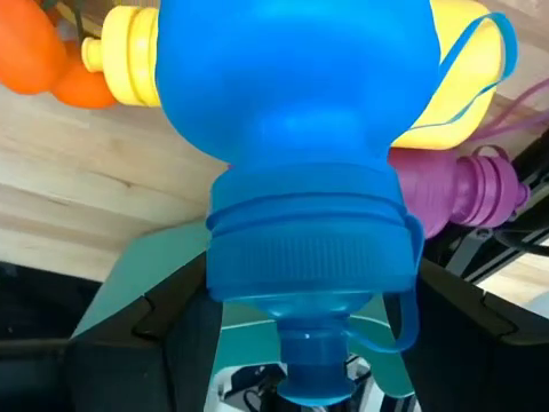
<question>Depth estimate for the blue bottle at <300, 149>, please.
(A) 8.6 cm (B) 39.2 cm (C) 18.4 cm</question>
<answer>A</answer>
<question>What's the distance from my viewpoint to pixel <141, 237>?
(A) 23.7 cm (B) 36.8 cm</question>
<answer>B</answer>
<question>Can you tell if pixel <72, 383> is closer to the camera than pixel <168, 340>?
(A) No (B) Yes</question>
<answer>B</answer>
